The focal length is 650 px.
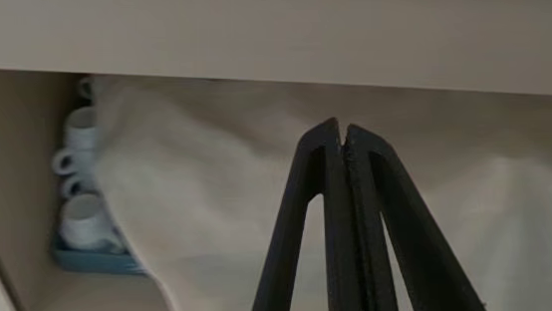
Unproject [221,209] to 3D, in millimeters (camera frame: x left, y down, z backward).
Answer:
(66, 66, -793)

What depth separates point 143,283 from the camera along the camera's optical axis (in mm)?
863

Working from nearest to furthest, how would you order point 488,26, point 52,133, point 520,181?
1. point 488,26
2. point 520,181
3. point 52,133

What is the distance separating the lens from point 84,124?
33.88 inches

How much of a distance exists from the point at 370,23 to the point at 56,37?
0.837ft

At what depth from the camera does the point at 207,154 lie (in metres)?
0.80

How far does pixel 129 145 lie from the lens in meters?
0.81

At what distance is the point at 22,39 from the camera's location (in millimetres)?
543

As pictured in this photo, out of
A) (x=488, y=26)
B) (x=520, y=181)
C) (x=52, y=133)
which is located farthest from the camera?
(x=52, y=133)

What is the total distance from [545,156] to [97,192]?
568 mm

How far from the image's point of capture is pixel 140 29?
0.52 meters

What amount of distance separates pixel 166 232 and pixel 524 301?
43.7 cm

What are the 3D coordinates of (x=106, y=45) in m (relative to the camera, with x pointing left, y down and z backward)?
(0.139, -0.091, -0.537)

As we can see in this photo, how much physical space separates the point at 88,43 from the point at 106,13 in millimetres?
36

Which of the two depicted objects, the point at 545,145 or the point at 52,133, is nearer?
the point at 545,145

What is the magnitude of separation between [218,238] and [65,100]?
29.9cm

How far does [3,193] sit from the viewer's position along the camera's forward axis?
29.69 inches

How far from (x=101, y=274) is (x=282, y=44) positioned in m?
0.50

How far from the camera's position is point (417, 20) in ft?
1.60

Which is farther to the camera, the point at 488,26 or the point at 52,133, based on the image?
the point at 52,133

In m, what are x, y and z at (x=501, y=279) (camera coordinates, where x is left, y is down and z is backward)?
(-0.263, 0.144, -0.746)

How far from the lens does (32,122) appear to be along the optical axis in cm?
81.2
